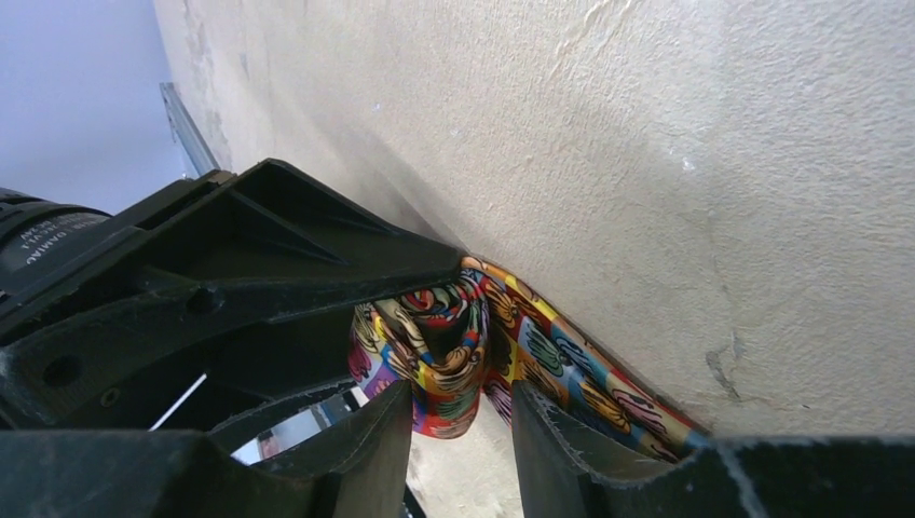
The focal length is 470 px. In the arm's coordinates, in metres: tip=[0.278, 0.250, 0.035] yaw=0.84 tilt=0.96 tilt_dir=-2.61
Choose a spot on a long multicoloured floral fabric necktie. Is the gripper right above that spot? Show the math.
Long multicoloured floral fabric necktie: at (509, 340)
Spot straight below the gripper: (464, 377)
Error right in the picture ≈ 0.001 m
Error up in the picture ≈ 0.006 m
Picture right, in the arm's axes = (cos(yaw), sin(yaw)) = (cos(0.84), sin(0.84)) = (0.667, 0.745)
Picture up, in the arm's axes = (-sin(yaw), cos(yaw)) = (-0.745, 0.667)
Move = error right × picture right + error up × picture up = 0.001 × (0.667, 0.745) + 0.006 × (-0.745, 0.667) = (-0.004, 0.005) m
Target = tip + move = (0.278, 0.250) + (-0.004, 0.005) = (0.274, 0.255) m
Length of the move = √((-0.004)² + 0.005²) = 0.006 m
Lined up (within 0.02 m)? 0.006 < 0.02, so yes
